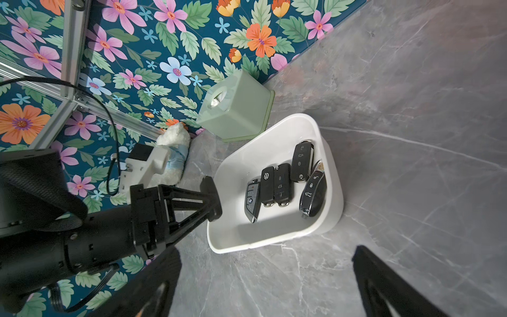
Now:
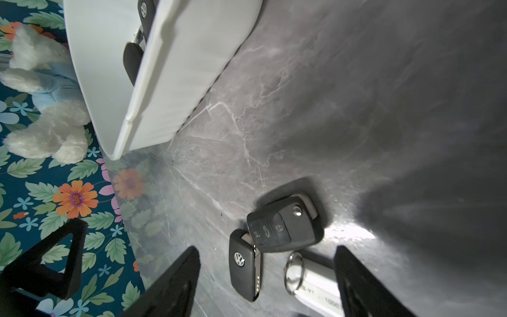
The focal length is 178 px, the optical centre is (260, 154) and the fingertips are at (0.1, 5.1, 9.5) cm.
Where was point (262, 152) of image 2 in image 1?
[312, 301]
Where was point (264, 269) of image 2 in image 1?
out of view
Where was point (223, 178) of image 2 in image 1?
[275, 300]
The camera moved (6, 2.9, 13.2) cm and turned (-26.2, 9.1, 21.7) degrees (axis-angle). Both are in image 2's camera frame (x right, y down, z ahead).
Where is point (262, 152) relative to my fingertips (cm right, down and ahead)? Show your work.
In image 1: (312, 301)
Lens distortion: small, but non-square pixels can throw off triangulation
Depth ≈ 14.3 cm
Right of the camera = (x − centre x) × depth ÷ focal length = (262 − 260) × 14.3 ÷ 178 = 0.2 cm
Down from the camera = (y − centre y) × depth ÷ focal length = (152 − 154) × 14.3 ÷ 178 = -0.2 cm
From the fingertips = (right, down, depth) − fingertips = (0.2, -0.2, 14.3) − (0.1, 5.1, 9.5) = (0.1, -5.3, 4.8) cm
Is that point where the fingertips would close? no
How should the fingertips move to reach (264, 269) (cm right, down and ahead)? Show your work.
In image 1: out of view, so can't triangulate
Depth ≈ 16.9 cm
Right of the camera ≈ 0.4 cm
Down from the camera ≈ 10.2 cm
From the fingertips = (right, down, depth) − fingertips = (0.4, 10.2, 16.9) − (0.1, 5.1, 9.5) = (0.3, 5.1, 7.4) cm
Is that point where the fingertips would close? no
